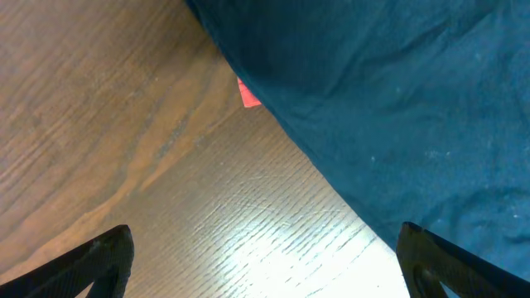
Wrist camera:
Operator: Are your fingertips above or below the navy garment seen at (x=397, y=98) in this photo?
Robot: Below.
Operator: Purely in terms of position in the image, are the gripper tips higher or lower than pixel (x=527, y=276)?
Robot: Higher.
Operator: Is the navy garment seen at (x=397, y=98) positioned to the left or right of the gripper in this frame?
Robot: Right.
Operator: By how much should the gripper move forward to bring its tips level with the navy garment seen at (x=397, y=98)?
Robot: 13.0 cm.
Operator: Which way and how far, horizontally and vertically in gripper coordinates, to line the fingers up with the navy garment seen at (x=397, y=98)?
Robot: Right: 10.2 cm, up: 2.0 cm.
